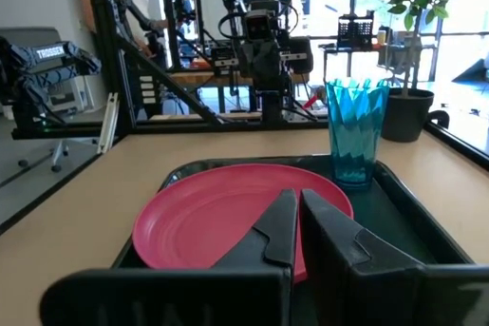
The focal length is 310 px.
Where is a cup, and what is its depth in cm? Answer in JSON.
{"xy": [356, 97], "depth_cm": 42.4}
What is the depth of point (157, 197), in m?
0.396
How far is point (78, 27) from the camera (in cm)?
355.3
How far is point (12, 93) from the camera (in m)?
0.731
